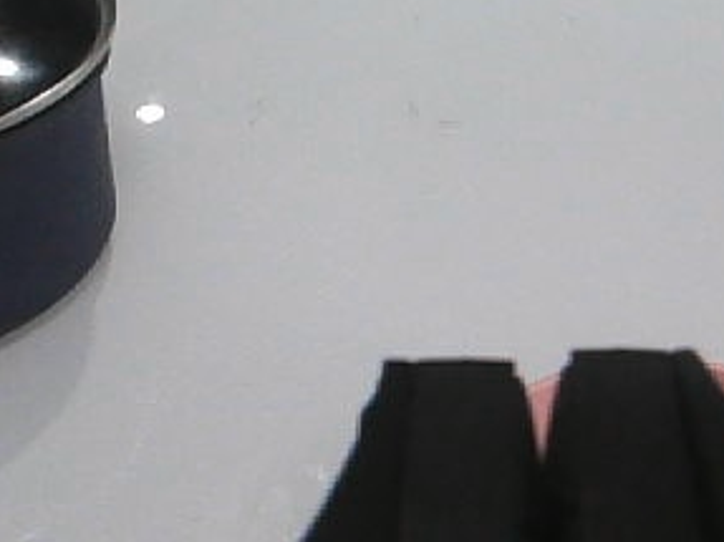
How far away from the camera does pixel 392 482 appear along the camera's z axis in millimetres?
92

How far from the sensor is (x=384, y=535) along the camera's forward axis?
0.086 m

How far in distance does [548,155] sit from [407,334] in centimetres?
14.2

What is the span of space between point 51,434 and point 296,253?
12.1 centimetres

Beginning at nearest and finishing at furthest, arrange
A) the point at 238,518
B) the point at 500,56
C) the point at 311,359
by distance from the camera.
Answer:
the point at 238,518 < the point at 311,359 < the point at 500,56

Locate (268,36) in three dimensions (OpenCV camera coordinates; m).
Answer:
(-0.050, -0.124, 0.660)

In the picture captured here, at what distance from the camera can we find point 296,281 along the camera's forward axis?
1.630 ft

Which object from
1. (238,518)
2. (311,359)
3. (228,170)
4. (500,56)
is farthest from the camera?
(500,56)

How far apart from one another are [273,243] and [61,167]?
98mm

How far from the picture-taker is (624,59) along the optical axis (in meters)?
0.641

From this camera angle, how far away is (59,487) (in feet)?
1.370

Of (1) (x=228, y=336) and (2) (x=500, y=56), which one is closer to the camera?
(1) (x=228, y=336)

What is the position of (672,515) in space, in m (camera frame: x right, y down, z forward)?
(0.022, 0.017, 0.088)

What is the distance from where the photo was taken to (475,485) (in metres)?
0.090

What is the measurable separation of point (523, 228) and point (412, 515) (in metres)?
0.441

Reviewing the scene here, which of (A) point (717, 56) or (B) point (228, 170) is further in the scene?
(A) point (717, 56)

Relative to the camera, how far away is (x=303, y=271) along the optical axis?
0.501m

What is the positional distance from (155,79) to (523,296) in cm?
23.7

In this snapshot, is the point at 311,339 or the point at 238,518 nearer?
the point at 238,518

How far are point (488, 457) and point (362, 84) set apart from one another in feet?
1.756

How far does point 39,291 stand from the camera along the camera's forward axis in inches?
18.53

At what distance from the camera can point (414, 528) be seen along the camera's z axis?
8.6cm

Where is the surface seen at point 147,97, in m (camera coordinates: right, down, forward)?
(-0.102, -0.084, 0.608)
